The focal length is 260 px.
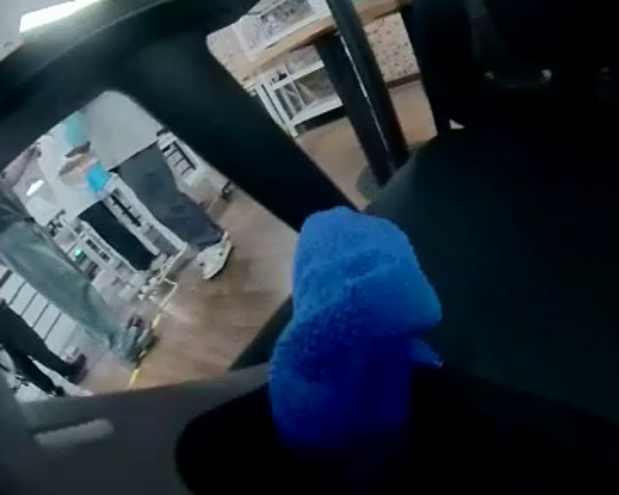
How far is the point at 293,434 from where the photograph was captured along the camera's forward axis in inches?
2.74

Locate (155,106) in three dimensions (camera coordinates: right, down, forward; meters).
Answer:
(-0.105, -0.091, 0.148)

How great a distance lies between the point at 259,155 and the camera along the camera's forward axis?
0.186 metres

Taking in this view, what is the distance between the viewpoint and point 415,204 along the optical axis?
0.171m

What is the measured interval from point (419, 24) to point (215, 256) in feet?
5.115

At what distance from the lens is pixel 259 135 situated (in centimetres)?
17.9

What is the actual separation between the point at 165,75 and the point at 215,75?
33 millimetres

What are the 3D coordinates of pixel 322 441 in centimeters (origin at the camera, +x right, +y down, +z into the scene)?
(0.2, 5.8, 6.8)

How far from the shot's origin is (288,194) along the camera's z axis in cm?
21.1

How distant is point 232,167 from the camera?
18.5cm

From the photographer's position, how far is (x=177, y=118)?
0.509ft

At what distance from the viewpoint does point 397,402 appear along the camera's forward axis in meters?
0.067

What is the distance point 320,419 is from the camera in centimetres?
6.8

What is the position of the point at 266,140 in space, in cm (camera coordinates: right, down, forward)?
(-3.4, -7.9, 18.2)
